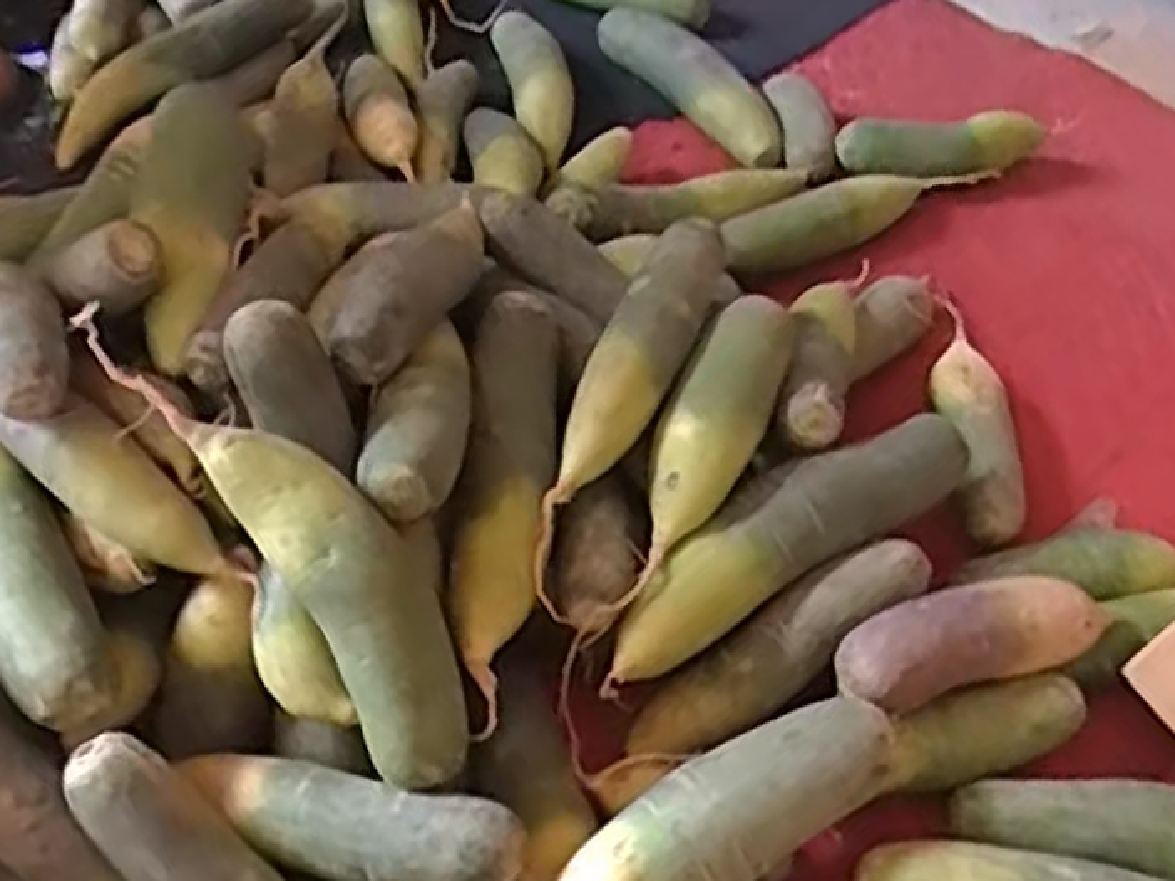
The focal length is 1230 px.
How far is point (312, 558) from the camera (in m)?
0.597
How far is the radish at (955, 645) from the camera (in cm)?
73.4
